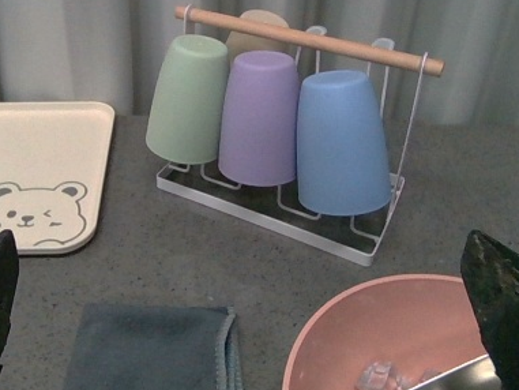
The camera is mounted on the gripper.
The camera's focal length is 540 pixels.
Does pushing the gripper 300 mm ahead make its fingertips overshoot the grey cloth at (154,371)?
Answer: Yes.
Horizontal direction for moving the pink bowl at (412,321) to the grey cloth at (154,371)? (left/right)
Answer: Left.
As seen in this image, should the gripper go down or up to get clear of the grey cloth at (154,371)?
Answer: Up.
